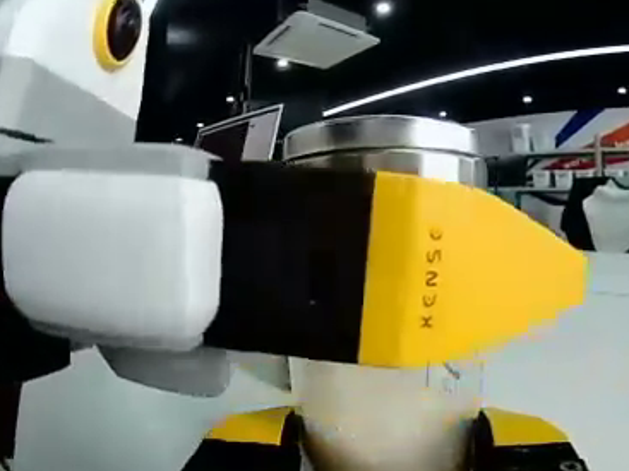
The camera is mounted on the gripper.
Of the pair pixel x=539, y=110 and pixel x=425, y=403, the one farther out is pixel x=539, y=110.
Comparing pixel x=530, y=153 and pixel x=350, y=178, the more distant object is pixel x=530, y=153.
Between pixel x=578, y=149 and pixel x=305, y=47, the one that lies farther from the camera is pixel x=578, y=149.
